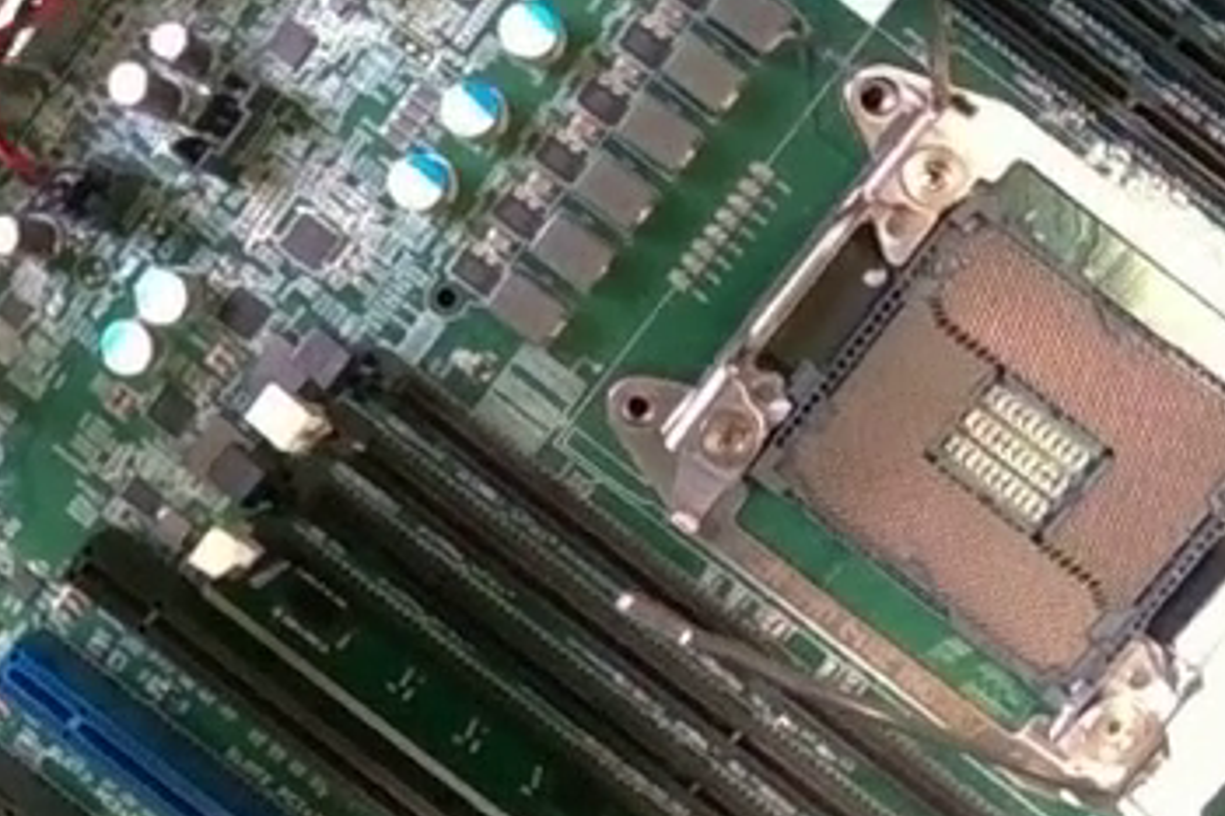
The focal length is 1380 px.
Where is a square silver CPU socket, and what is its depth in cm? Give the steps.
Location: (1020, 450)
Endpoints: (865, 673), (1213, 226)
Span in pixels = √((1213 - 865)² + (673 - 226)²) = 566 px
True span ≈ 8.1 cm
Depth = focal length · true span / span in pixels = 1380 · 8.1 / 566 = 19.7 cm
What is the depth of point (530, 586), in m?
0.20
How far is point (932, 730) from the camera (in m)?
0.20
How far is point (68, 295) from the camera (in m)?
0.21
